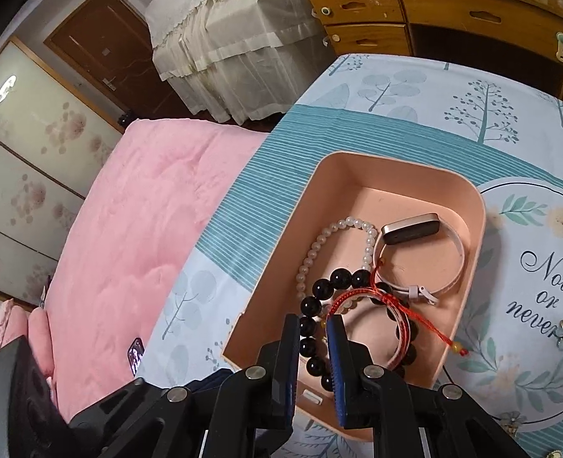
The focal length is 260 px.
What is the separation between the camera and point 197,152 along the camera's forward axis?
66.6 cm

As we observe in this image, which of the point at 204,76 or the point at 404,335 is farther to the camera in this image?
the point at 204,76

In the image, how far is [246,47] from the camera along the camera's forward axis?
3.123ft

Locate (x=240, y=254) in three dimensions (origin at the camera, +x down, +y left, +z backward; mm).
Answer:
(25, 42, -257)

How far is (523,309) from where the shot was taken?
11.1 centimetres

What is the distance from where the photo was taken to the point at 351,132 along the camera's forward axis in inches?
10.17

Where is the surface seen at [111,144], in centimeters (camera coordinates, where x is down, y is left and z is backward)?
(-82.0, 158.1, -189.9)

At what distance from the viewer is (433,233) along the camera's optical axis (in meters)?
0.17

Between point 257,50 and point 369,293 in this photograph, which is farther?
point 257,50

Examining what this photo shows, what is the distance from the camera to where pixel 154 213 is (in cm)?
65.3

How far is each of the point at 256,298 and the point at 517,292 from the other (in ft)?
0.63

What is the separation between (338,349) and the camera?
0.08 metres

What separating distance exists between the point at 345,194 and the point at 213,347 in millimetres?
189

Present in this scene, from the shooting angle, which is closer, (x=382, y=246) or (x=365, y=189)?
(x=382, y=246)

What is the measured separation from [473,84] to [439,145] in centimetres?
13.0

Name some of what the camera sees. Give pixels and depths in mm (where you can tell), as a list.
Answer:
- red cord bracelet (403,324)
- white pearl bracelet (312,249)
- pink tray (473,241)
- pink bed (133,224): 715 mm
- black bead bracelet (310,305)

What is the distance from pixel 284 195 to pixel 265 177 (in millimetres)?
42

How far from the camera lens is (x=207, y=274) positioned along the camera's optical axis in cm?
26.9
